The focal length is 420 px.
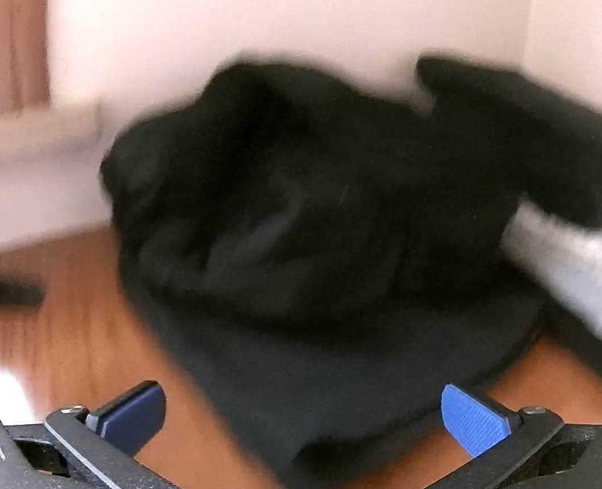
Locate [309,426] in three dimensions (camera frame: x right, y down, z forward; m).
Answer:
(0.004, 0.085, 0.186)

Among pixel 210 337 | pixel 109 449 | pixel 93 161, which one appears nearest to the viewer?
pixel 109 449

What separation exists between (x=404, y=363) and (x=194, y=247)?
149 mm

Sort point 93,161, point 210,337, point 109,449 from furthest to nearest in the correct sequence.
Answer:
point 93,161
point 210,337
point 109,449

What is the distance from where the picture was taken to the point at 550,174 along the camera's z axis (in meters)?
0.299

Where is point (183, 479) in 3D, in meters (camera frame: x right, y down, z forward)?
(-0.053, 0.103, 0.161)

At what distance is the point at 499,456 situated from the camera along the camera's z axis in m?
0.065

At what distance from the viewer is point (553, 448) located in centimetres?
6.8

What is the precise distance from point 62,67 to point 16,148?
76 millimetres

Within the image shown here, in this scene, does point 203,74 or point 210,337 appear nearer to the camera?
point 210,337

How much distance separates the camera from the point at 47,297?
0.270m

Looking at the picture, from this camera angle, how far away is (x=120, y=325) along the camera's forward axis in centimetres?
25.2

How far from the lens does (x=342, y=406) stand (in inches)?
7.80

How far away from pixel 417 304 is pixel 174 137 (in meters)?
0.198

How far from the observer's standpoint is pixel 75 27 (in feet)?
0.912

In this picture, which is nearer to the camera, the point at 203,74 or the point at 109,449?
the point at 109,449

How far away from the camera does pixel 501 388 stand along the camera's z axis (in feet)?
0.709

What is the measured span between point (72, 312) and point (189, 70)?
0.789 ft

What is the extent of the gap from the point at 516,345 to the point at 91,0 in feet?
1.356

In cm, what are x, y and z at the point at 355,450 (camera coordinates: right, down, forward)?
(2.5, 9.4, 17.6)

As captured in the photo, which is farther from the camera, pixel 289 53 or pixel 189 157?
pixel 289 53

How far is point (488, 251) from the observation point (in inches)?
11.21

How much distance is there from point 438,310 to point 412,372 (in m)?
0.064
